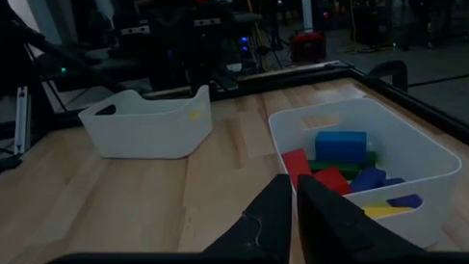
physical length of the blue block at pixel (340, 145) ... 6.1 cm.
